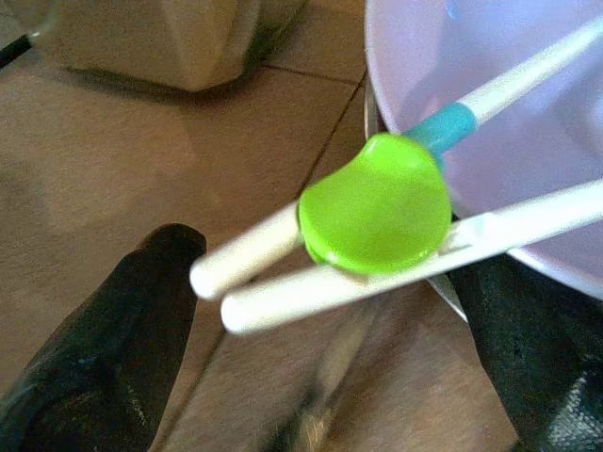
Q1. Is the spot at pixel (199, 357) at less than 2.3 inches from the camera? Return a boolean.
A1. False

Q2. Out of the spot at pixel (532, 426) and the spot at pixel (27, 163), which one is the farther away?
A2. The spot at pixel (27, 163)

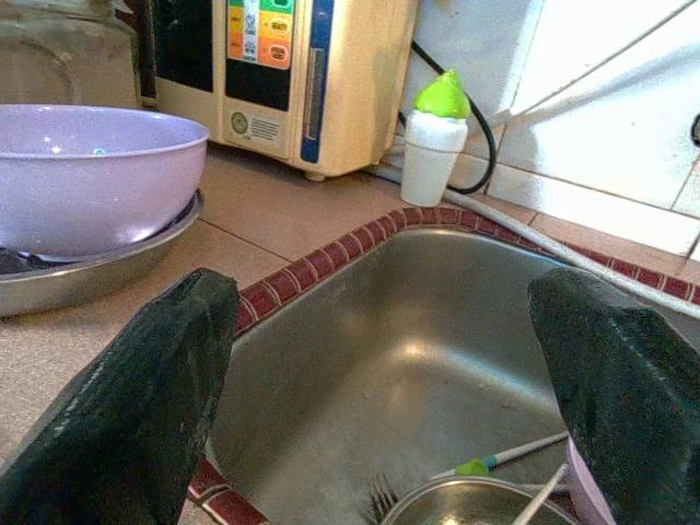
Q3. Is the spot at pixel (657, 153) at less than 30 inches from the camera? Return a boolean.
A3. True

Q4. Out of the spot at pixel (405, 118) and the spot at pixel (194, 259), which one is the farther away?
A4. The spot at pixel (405, 118)

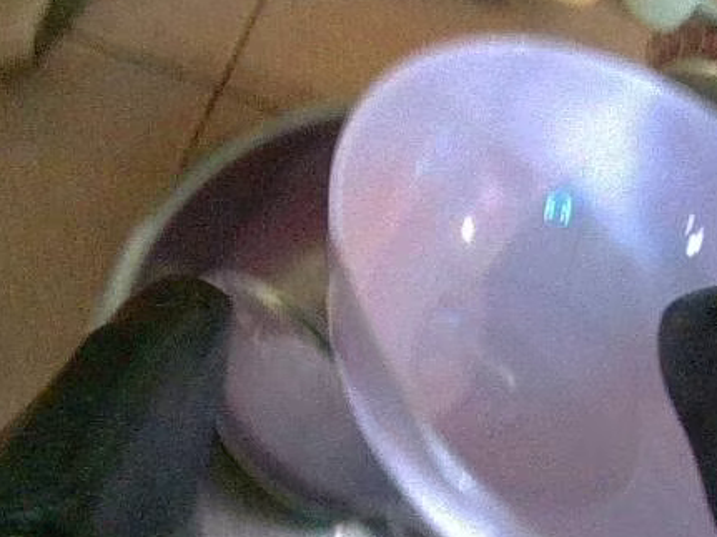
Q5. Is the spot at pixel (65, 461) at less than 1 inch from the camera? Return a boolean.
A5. False

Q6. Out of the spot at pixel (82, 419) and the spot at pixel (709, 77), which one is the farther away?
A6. The spot at pixel (709, 77)

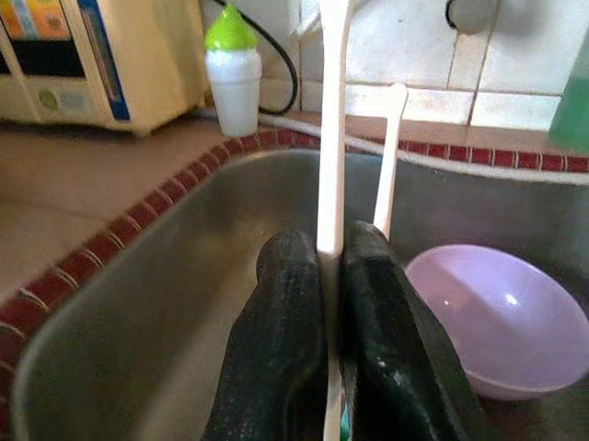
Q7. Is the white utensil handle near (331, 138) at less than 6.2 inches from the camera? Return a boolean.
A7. True

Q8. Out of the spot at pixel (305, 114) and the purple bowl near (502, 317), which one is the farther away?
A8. The spot at pixel (305, 114)

